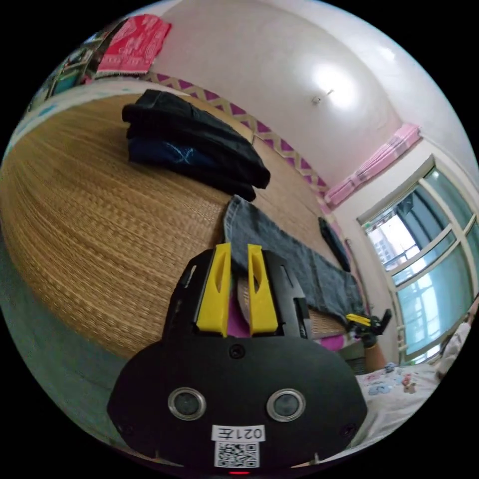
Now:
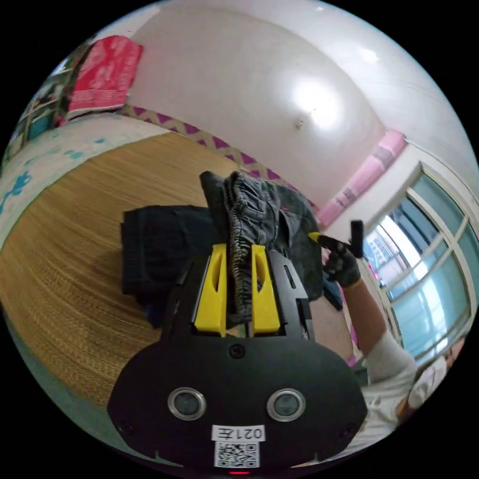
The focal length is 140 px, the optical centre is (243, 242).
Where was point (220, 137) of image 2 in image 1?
[237, 105]
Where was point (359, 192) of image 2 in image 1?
[371, 175]
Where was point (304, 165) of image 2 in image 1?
[318, 141]
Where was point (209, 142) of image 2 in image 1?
[227, 108]
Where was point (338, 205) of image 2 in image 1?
[349, 185]
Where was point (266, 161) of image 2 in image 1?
[281, 132]
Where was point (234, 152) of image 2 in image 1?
[249, 119]
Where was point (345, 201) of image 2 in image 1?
[357, 182]
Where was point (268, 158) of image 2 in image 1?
[283, 130]
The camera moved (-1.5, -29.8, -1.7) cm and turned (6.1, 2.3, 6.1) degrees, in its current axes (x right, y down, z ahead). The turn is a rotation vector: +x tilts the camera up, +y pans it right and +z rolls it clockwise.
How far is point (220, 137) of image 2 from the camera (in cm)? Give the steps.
Match in image 1: (237, 105)
Lens distortion: too large to triangulate
Depth by eye ≈ 156.8 cm
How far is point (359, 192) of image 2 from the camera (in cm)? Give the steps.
Match in image 1: (371, 175)
Lens distortion: too large to triangulate
Depth by eye ≈ 181.0 cm
